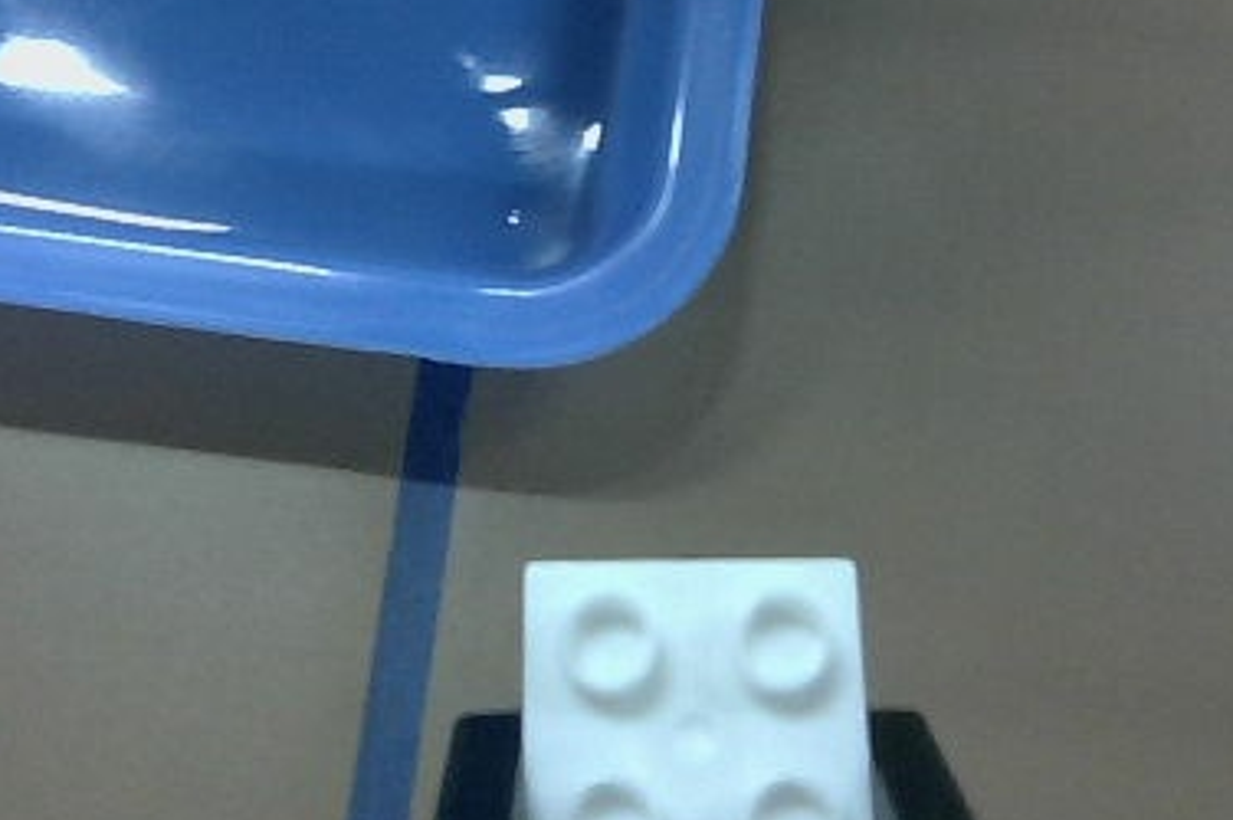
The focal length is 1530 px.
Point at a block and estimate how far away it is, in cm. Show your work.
Position in the image: (693, 690)
Edge pixels: (526, 741), (867, 741)
Size in pixels = 867 - 526 = 341 px
True size ~ 3.1 cm
Depth = focal length * true size / size in pixels = 1530 * 3.1 / 341 = 13.9 cm
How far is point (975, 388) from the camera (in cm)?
27.3
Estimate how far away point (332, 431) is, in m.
0.271
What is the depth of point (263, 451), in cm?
27.0
